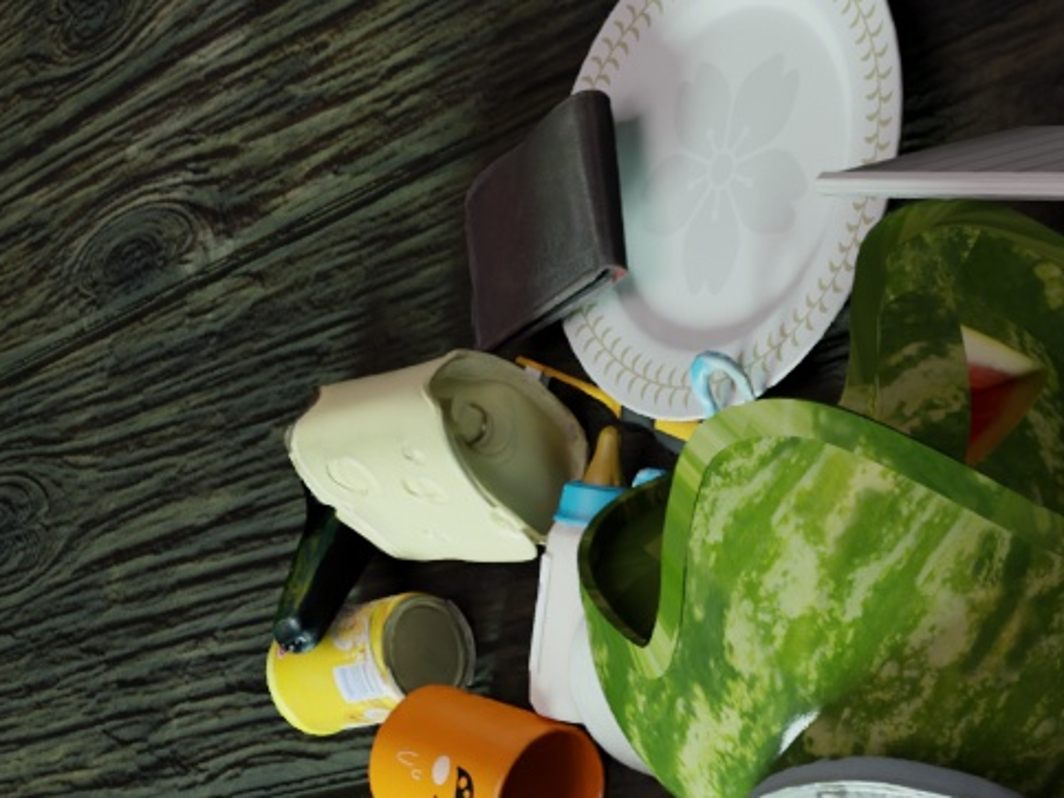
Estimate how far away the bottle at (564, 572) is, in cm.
100.2
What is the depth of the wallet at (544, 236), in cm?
102.0
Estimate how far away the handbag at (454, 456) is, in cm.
103.6
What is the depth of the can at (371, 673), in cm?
110.8
